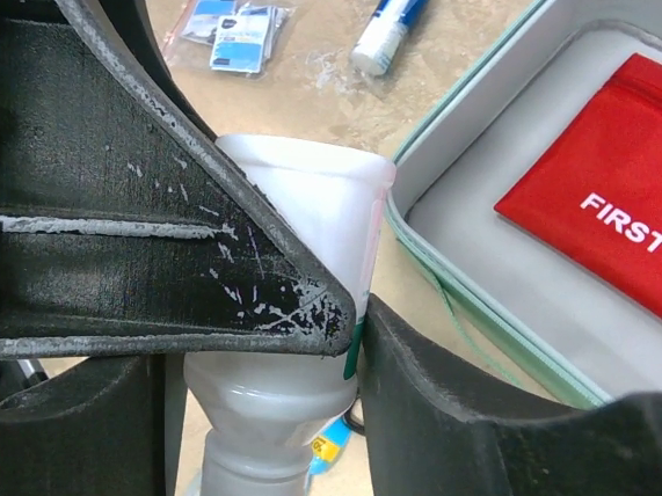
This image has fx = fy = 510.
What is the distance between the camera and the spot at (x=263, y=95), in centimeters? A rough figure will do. about 43 cm
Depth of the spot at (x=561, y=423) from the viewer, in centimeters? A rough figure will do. about 3 cm
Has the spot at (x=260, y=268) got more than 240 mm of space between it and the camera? no
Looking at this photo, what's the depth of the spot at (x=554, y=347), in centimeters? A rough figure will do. about 32 cm
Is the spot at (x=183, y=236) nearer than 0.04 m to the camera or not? no
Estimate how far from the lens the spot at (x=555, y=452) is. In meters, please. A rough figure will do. about 0.03 m
